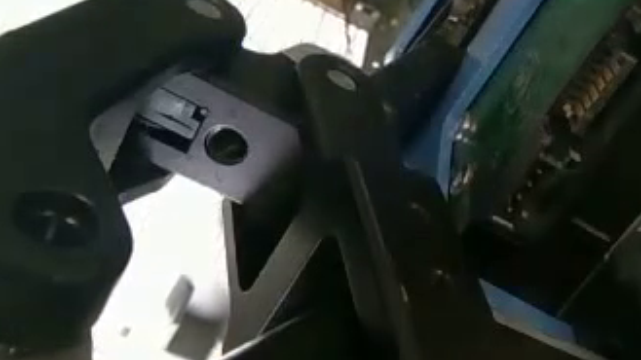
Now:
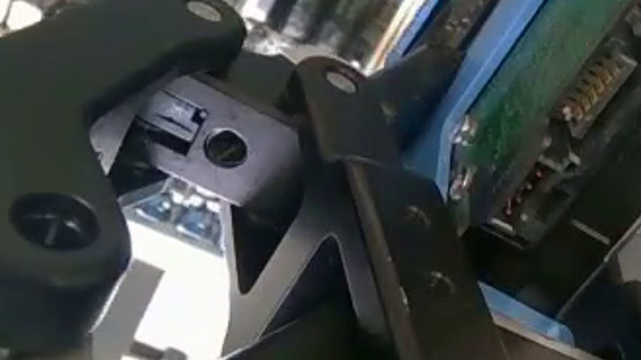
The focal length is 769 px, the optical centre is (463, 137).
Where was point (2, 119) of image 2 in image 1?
on the gripper
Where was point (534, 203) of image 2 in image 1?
moved
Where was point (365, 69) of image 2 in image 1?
hidden
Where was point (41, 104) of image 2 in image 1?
on the gripper
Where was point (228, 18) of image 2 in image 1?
on the gripper
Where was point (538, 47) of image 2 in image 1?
moved
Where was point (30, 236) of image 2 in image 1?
on the gripper
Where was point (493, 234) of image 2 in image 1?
moved
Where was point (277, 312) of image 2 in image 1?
on the gripper
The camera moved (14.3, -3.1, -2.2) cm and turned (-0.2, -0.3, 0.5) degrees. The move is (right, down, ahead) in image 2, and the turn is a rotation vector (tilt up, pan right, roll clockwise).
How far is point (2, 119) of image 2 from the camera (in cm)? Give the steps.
Same point in image 1: it moves with the camera, so can't triangulate
Depth: about 7.1 cm
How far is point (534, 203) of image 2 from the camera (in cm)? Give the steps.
Same point in image 1: it moved, so can't triangulate
Depth: about 11.2 cm
